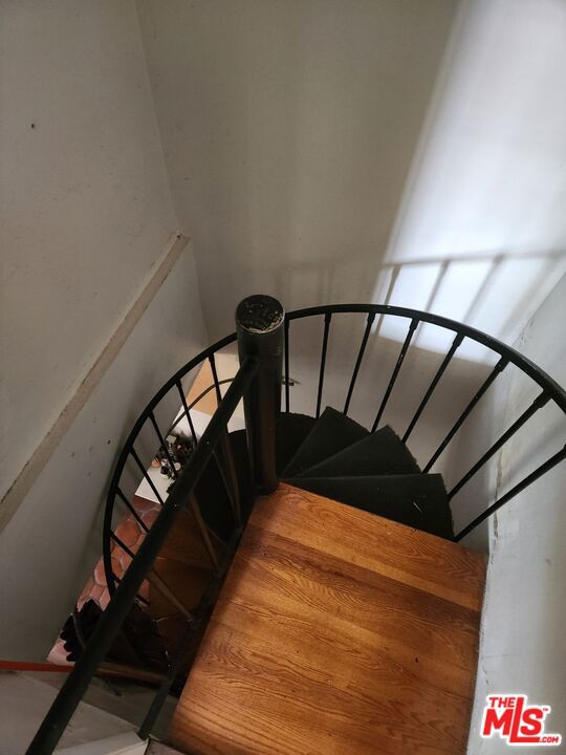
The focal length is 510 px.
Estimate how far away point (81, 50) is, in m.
1.365
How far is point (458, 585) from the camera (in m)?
1.538
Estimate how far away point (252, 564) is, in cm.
153.3
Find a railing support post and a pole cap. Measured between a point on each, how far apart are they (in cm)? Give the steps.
Railing support post: at (265, 381), depth ≈ 108.6 cm
Pole cap: at (259, 314), depth ≈ 102.2 cm
Offset across the image ≈ 13.6 cm
Depth offset = 108.6 − 102.2 = 6.4 cm
Distance = √(offset across the image² + depth offset²) = √(13.6² + 6.4²) = 15.0 cm
